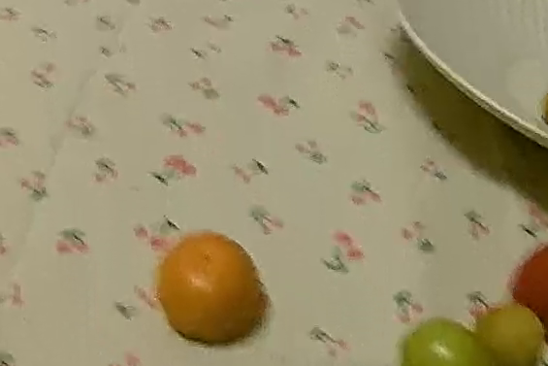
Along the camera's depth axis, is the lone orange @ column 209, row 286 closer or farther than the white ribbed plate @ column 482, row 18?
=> closer
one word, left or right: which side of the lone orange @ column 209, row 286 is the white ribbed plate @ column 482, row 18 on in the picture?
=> right
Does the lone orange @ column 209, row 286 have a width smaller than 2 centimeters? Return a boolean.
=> false
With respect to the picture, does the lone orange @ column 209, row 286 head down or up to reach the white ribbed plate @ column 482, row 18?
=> up
